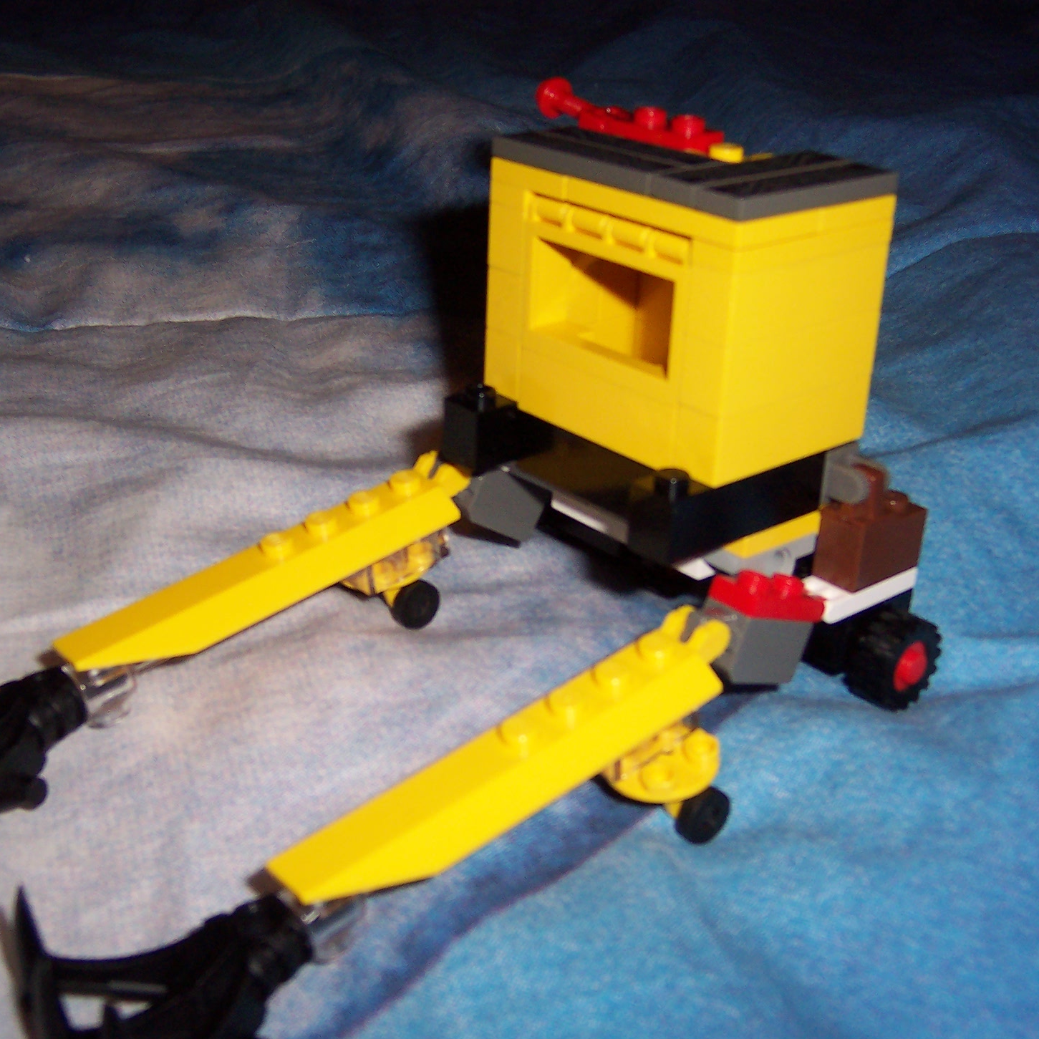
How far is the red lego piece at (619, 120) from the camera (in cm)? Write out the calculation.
Edges: (536, 90), (720, 142)
Physical size ≈ 2.9 cm
Size in pixels = √((720 − 536)² + (142 − 90)²) = 191 px
Focal length ≈ 1510 px
Distance from the camera = focal length × physical size ÷ size in pixels = 1510 × 2.9 ÷ 191 = 22.9 cm
